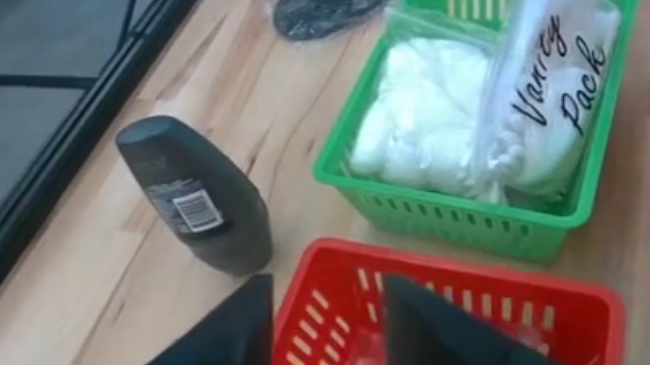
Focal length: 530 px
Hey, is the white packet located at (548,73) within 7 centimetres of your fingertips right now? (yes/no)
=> No
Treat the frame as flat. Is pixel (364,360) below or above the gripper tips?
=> Below
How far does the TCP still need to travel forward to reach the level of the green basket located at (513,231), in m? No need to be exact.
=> 0.10
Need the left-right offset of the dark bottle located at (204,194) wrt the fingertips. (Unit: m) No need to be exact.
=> left: 0.05
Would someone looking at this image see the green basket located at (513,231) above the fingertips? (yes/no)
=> Yes
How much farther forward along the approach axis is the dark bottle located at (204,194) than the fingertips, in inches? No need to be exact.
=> 5
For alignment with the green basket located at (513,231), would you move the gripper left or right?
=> right
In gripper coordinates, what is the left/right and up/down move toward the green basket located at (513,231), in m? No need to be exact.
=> right: 0.08, down: 0.03
